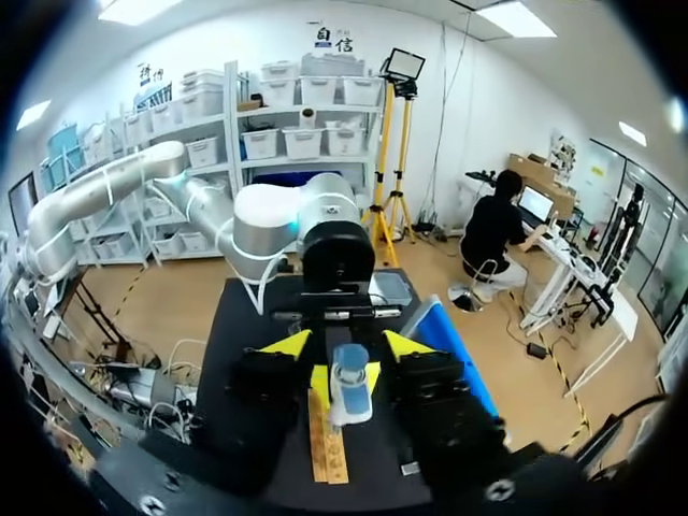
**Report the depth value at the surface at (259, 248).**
Approximately 33.8 cm.

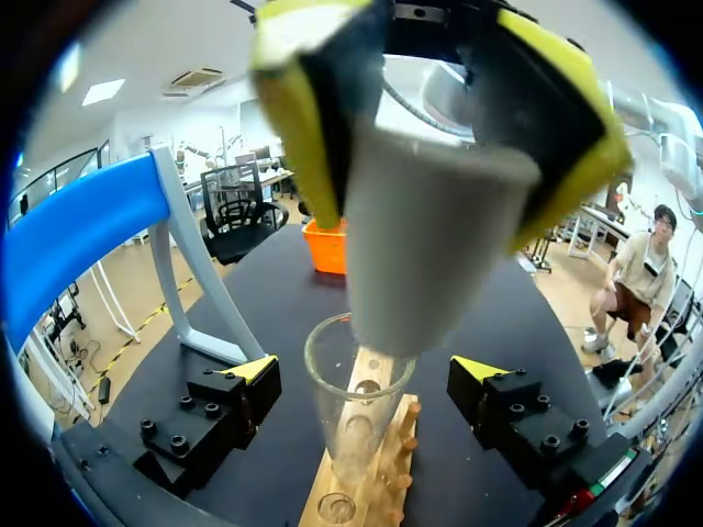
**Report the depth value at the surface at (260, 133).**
Approximately 456.2 cm.

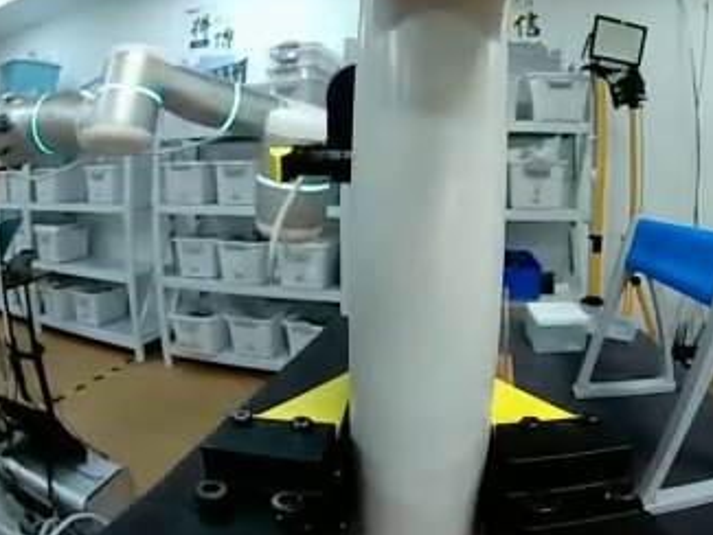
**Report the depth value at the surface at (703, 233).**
Approximately 36.3 cm.

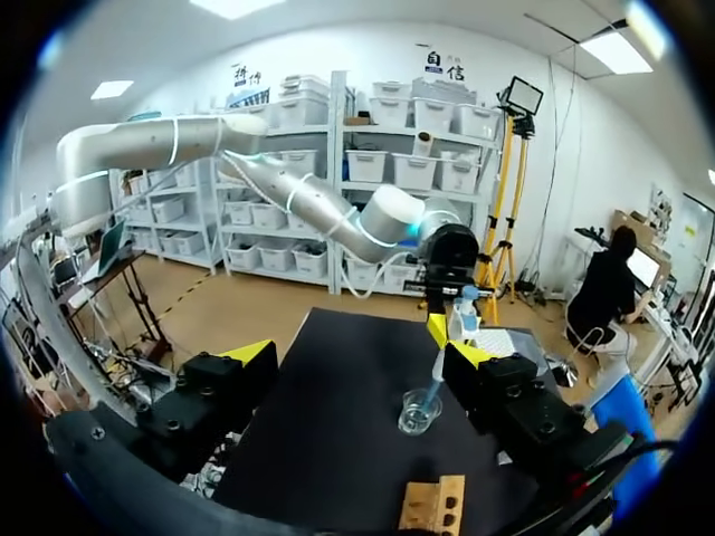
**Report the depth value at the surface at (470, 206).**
Approximately 200.3 cm.

